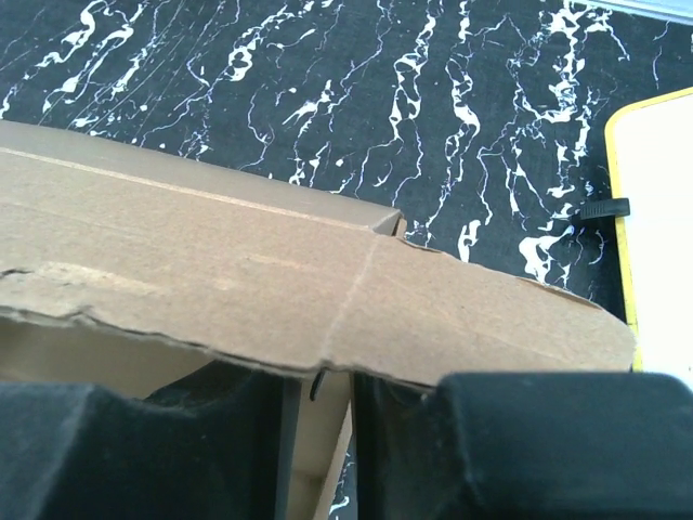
**Question:** distance camera point (563, 189)
Roughly is fine.
**Answer:** 35 centimetres

**Question:** distance camera point (512, 156)
Roughly is fine.
**Answer:** 36 centimetres

**Question:** distance camera point (564, 212)
Roughly is fine.
**Answer:** 34 centimetres

